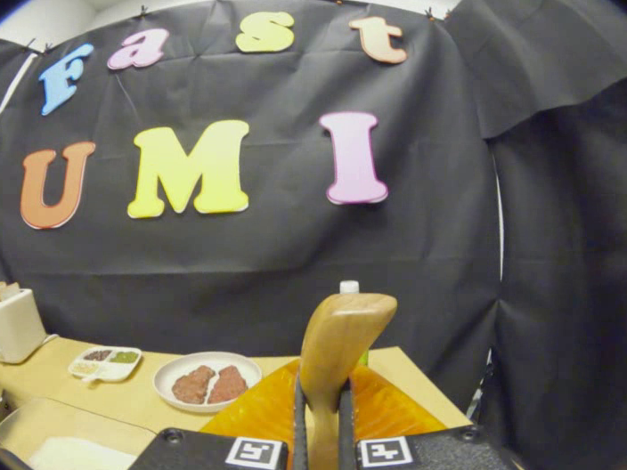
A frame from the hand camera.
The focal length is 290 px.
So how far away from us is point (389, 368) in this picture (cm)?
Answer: 48.4 cm
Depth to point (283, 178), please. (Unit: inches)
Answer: 29.6 in
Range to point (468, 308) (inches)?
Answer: 28.8 in
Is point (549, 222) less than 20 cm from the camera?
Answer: nope
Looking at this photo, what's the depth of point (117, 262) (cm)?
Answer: 66.7 cm
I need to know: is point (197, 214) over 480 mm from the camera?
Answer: yep
